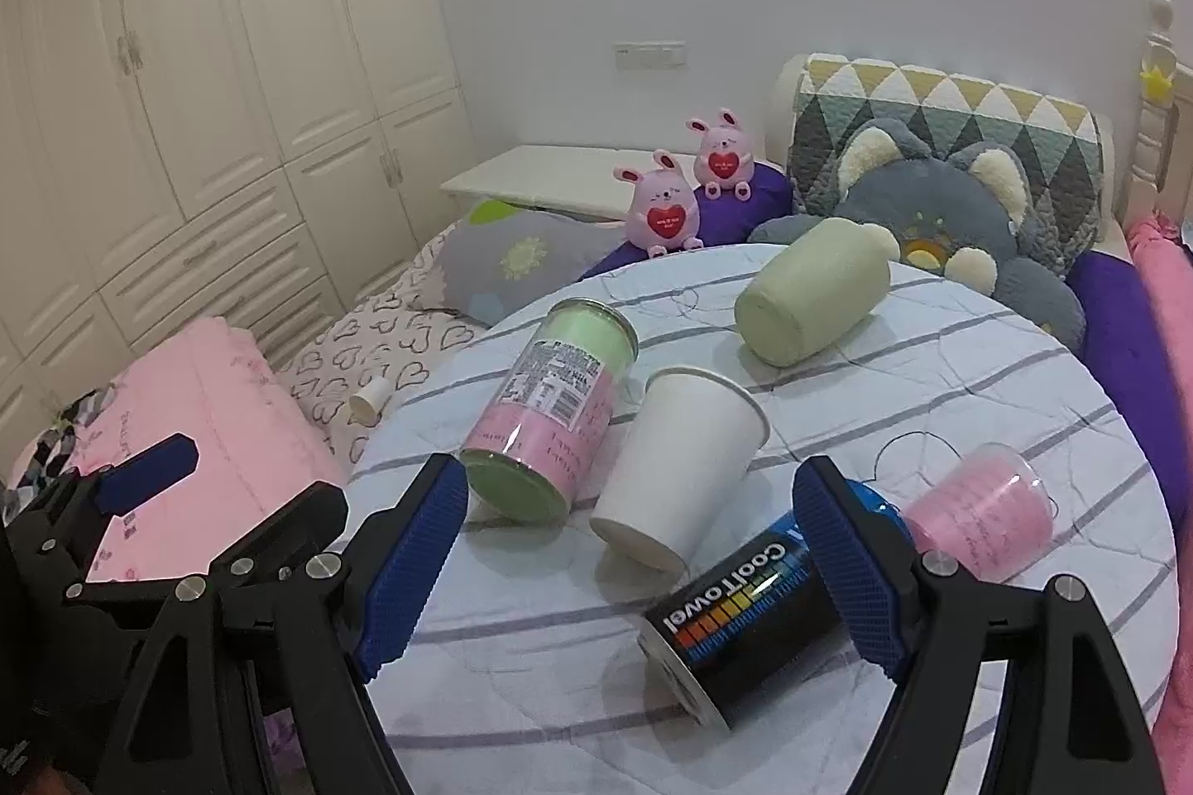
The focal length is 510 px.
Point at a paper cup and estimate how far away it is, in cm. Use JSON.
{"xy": [699, 429], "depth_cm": 23.9}
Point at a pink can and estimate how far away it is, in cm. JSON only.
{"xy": [529, 452], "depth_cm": 24.1}
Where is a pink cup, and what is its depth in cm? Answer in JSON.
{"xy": [989, 512], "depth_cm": 17.0}
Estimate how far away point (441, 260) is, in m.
1.280
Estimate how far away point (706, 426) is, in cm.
24.0
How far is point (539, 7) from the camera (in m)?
1.384
